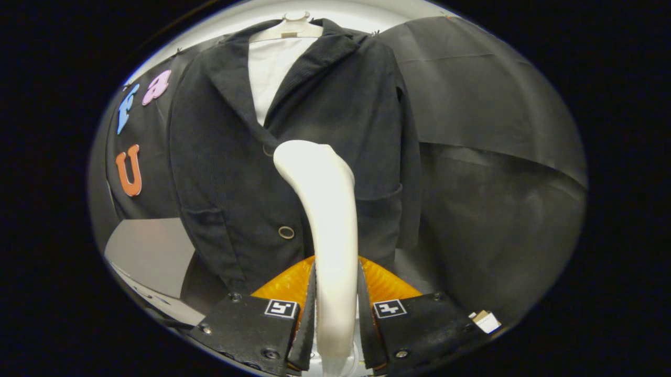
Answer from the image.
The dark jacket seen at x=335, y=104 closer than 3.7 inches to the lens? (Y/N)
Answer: N
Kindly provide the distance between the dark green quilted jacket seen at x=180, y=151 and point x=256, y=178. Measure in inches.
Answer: I can't see the dark green quilted jacket here.
